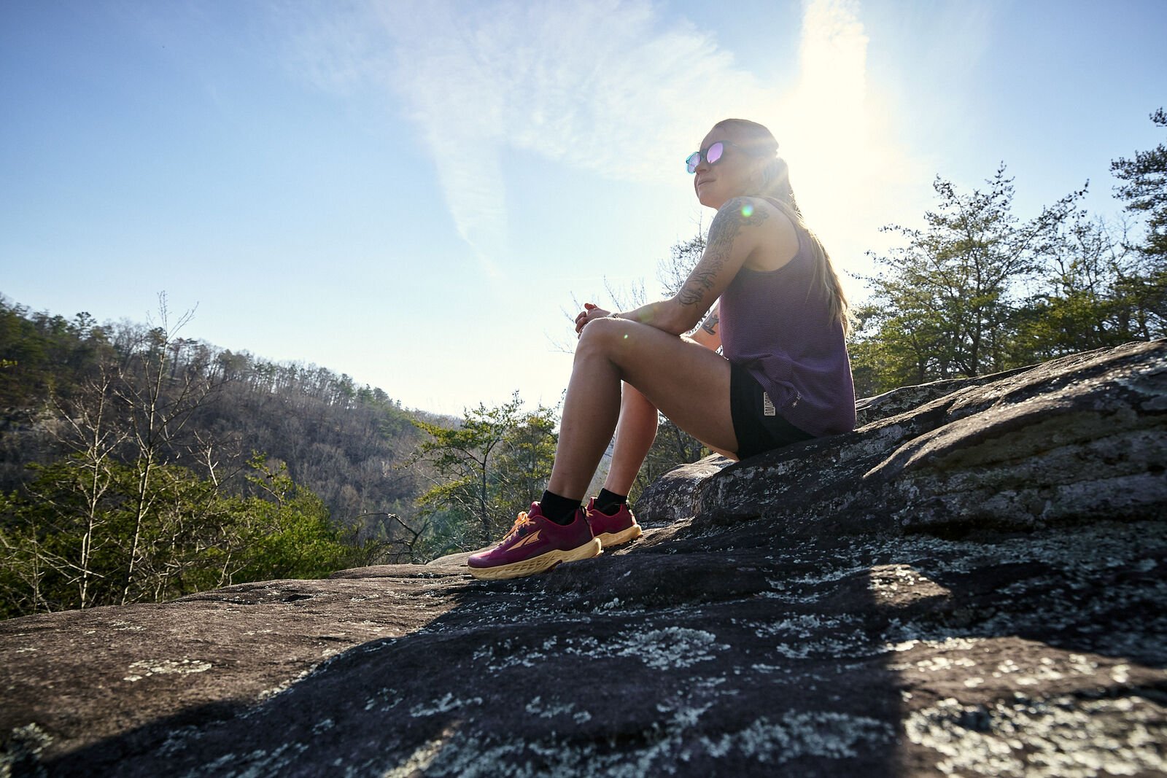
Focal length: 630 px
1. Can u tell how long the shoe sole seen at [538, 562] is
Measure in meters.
around 0.29 meters
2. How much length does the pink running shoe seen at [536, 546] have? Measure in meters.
around 0.28 meters
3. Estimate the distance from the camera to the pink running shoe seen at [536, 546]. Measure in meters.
around 1.38 meters
